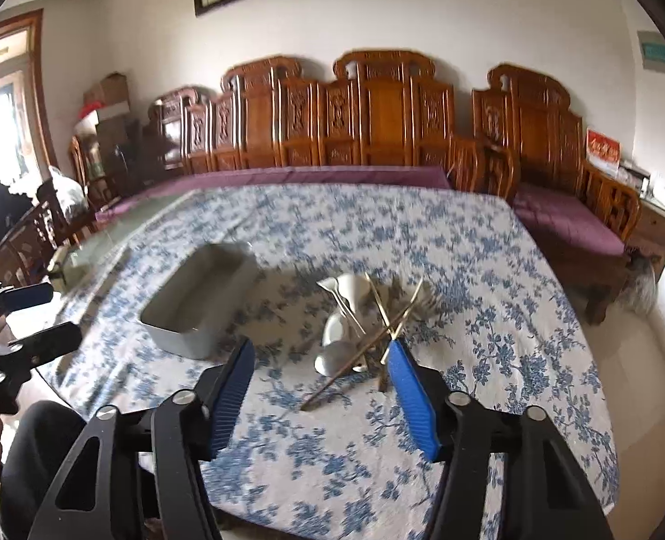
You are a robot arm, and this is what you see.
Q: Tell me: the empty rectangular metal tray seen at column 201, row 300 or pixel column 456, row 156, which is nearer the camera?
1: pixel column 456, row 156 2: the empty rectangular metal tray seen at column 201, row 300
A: 2
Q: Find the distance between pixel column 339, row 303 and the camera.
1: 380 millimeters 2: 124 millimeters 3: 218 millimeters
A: 1
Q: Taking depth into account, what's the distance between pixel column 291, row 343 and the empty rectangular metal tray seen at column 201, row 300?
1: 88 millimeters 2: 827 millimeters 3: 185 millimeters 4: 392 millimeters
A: 3
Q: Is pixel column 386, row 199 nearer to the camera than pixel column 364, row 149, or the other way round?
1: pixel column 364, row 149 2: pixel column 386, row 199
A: 2
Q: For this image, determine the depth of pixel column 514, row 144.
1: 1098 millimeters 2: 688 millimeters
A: 1
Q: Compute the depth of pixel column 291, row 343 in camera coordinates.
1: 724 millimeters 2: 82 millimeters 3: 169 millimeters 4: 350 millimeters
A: 4
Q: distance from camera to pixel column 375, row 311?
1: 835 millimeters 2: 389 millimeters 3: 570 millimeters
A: 2
